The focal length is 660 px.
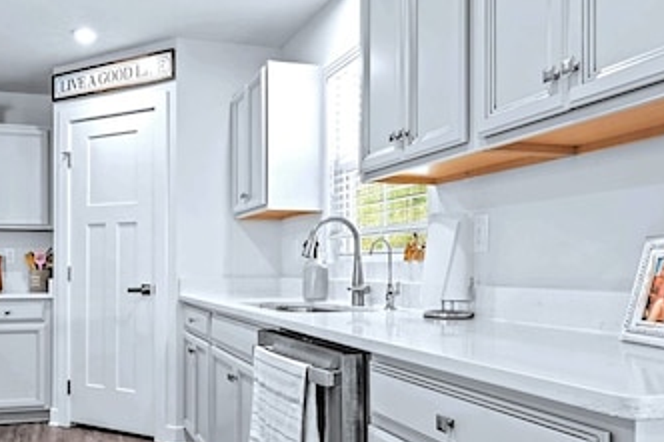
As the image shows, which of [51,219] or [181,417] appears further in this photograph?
[51,219]

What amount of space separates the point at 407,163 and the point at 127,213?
8.24 feet

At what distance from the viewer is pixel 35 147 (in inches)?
189

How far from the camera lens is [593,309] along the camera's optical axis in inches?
73.7

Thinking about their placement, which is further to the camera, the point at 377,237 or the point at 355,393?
the point at 377,237

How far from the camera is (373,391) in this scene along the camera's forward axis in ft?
5.47

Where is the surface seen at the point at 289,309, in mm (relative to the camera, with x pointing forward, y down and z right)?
(3004, 405, -203)

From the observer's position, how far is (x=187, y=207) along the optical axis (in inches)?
160

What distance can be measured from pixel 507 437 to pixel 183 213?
3147 millimetres

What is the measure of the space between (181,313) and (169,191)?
767 millimetres

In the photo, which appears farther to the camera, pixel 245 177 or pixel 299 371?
pixel 245 177

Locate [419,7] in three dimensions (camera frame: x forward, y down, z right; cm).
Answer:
(219, -66, 26)

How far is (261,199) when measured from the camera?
11.8 feet

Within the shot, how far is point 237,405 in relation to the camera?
2.74 m

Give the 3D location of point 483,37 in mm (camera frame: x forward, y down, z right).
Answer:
(1896, -483, 389)

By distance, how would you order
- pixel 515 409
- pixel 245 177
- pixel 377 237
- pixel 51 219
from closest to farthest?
pixel 515 409 < pixel 377 237 < pixel 245 177 < pixel 51 219

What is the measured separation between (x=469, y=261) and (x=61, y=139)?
10.5 ft

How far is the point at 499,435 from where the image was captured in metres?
1.22

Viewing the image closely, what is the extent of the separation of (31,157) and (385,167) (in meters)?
3.46

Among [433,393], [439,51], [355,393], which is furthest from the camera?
[439,51]

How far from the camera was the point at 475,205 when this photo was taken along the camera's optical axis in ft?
7.98

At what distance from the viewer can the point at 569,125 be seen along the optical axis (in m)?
1.62

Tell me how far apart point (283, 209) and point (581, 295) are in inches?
74.6
